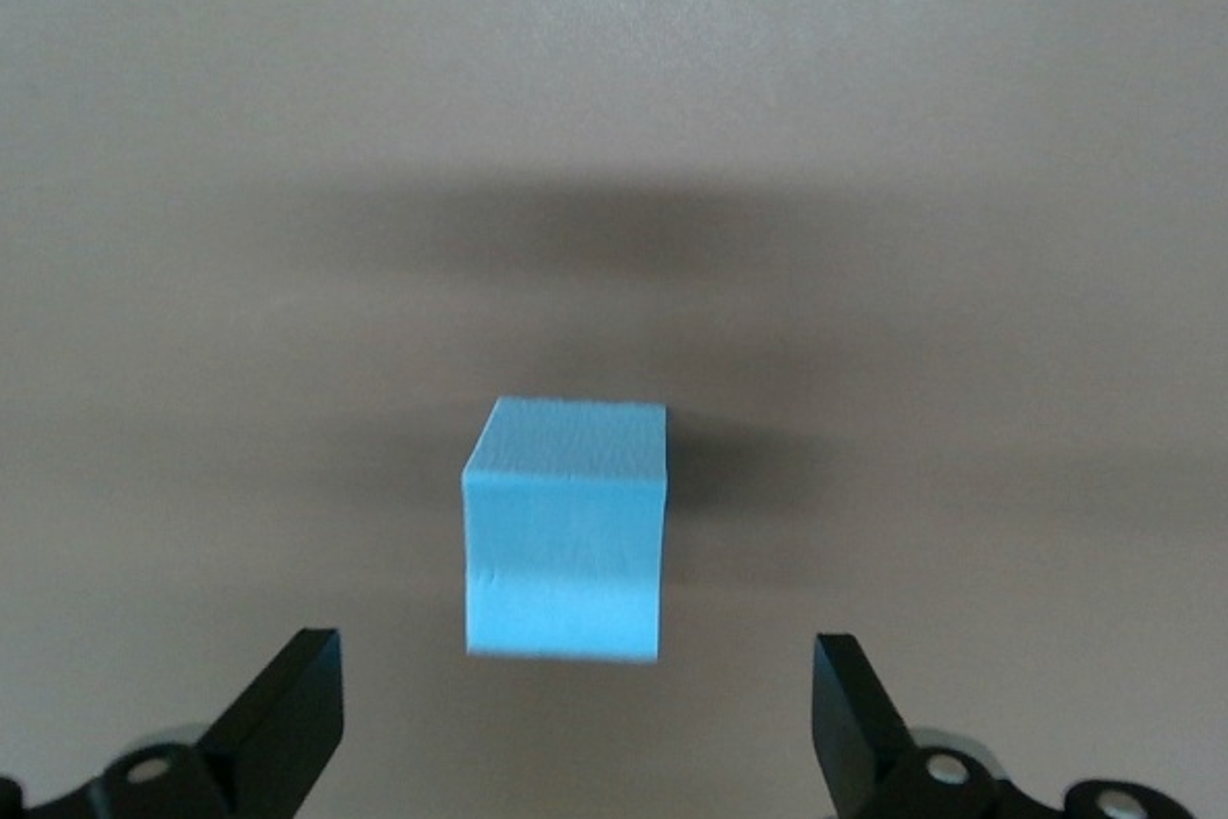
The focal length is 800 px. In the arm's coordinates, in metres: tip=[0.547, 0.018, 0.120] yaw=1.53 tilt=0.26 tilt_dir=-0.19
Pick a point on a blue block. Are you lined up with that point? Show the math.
Blue block: at (567, 530)
Spot straight below the gripper: (606, 458)
Gap right in the image ≈ -0.011 m
Gap up in the image ≈ -0.017 m
Image right, in the arm's axes = (cos(yaw), sin(yaw)) = (cos(1.53), sin(1.53)) = (0.041, 0.999)
Image up, in the arm's axes = (-sin(yaw), cos(yaw)) = (-0.999, 0.041)
Move = gap right × image right + gap up × image up = -0.011 × (0.041, 0.999) + (-0.017) × (-0.999, 0.041) = (0.017, -0.012) m
New position = tip + move = (0.547, 0.018) + (0.017, -0.012) = (0.564, 0.006) m
Length of the move = √(0.017² + (-0.012)²) = 0.021 m
Lined up (within 0.02 m)? 0.021 ≥ 0.02, so no
